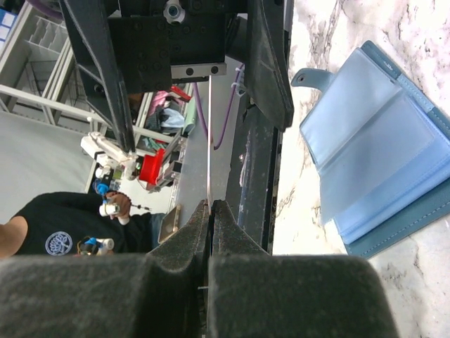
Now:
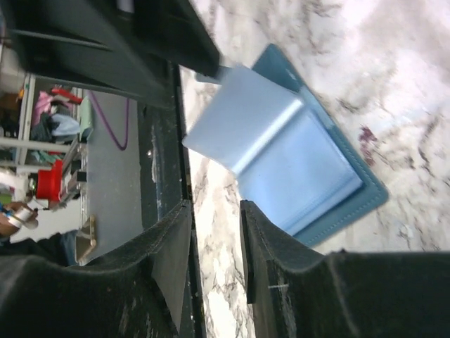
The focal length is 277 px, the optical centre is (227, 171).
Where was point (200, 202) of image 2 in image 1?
[282, 217]
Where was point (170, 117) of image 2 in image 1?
[268, 125]
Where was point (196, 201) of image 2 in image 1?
[279, 214]
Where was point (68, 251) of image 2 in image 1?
[154, 231]
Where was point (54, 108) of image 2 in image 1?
[167, 102]
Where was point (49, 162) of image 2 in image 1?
[154, 149]
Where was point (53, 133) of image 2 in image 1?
[162, 124]
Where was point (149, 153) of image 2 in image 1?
[241, 157]
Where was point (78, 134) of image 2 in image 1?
[182, 128]
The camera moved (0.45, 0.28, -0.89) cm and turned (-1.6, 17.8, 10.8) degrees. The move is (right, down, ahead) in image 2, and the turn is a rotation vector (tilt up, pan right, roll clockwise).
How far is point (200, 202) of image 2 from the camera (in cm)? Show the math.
In image 1: (282, 217)
Lens distortion: small
Corrected for the turn = (282, 217) rotated by (1.6, -17.8, -10.8) degrees = (202, 206)
Disparity in y = 206 - 202 = 4 px, too small to triangulate
Depth by eye ≈ 31.7 cm
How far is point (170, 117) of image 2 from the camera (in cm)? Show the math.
In image 1: (268, 125)
Lens distortion: small
Corrected for the turn = (268, 125) rotated by (1.6, -17.8, -10.8) degrees = (171, 118)
Disparity in x = 171 - 170 = 1 px, too small to triangulate
Depth by eye ≈ 39.4 cm
